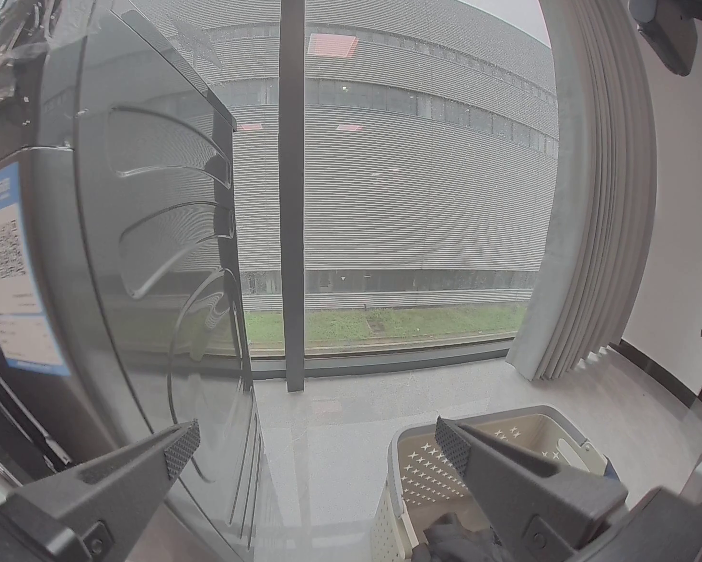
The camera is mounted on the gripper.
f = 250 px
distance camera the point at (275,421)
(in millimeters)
721 mm
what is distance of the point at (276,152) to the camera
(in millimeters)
715 mm
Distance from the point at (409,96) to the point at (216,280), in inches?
35.2 in
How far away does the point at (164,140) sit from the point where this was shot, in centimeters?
15.8 cm
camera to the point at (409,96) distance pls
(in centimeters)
77.6 cm
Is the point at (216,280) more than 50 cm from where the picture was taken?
No
